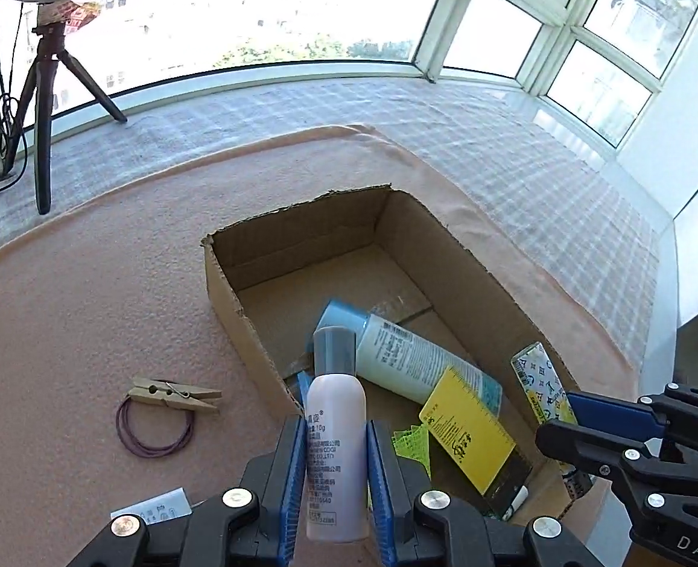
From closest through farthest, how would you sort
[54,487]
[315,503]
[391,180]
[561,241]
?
1. [315,503]
2. [54,487]
3. [391,180]
4. [561,241]

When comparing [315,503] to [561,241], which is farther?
[561,241]

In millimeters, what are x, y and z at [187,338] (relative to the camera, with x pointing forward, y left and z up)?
(238, 112, -36)

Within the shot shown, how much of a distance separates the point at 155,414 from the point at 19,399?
0.359 feet

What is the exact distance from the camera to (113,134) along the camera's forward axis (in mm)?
382

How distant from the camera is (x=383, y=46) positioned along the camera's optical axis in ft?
2.35

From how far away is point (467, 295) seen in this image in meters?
0.28

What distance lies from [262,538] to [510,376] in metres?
0.24

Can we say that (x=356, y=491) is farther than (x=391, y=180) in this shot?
No

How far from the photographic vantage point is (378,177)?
16.81 inches

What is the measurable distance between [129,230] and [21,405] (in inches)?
6.86

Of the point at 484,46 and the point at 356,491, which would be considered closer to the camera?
the point at 356,491

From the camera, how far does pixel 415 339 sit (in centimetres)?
24.5

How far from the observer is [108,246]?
26.9 cm

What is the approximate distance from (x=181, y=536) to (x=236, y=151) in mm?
399

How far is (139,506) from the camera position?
0.14 metres

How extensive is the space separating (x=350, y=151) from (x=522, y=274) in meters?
0.25

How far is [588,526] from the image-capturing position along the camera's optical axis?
215 millimetres

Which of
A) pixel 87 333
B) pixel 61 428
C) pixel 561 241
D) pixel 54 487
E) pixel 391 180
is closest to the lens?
pixel 54 487

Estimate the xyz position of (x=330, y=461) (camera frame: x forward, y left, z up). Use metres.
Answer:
(0.102, 0.005, -0.053)

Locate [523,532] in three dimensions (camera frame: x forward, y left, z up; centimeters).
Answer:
(6.4, -4.1, -5.6)

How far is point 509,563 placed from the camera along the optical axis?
57 mm

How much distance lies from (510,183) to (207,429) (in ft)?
1.79
